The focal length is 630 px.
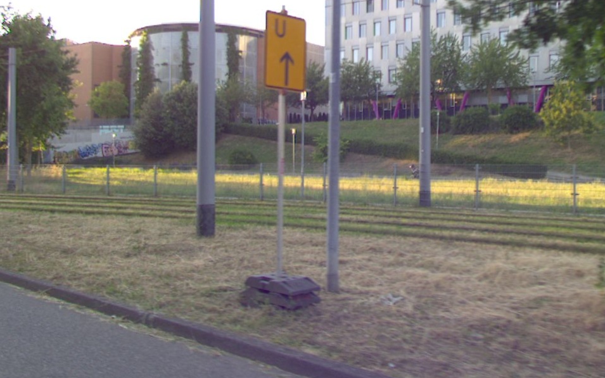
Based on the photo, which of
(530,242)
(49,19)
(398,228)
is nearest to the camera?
(530,242)

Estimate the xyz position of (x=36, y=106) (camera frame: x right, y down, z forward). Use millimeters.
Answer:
(-14723, -4465, 35387)

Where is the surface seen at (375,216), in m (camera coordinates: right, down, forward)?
(1.77, 0.64, 15.20)

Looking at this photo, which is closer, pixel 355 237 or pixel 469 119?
pixel 355 237

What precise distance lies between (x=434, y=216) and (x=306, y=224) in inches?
147

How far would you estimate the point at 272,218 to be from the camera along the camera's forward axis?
1456cm

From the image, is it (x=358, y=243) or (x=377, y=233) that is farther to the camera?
(x=377, y=233)

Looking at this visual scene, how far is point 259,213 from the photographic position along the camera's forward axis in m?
16.3

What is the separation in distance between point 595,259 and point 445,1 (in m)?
4.59

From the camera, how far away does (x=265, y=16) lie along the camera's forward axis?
5892mm

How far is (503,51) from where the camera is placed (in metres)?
68.8

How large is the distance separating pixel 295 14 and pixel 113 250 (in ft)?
18.5

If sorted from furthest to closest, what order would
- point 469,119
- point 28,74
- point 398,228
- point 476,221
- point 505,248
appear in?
point 469,119 > point 28,74 > point 476,221 > point 398,228 > point 505,248

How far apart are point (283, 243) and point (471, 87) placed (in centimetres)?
6486

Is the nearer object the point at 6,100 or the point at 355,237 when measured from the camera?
the point at 355,237

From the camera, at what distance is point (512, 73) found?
7020 centimetres

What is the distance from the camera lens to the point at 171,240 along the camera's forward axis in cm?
1132

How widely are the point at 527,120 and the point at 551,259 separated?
54.8 metres

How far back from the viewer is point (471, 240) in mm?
10376

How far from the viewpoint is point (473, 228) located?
12.3m

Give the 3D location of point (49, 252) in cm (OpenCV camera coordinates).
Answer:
(-388, 95, 995)

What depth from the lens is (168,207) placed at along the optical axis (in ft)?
63.9

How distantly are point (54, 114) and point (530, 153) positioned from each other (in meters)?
39.6
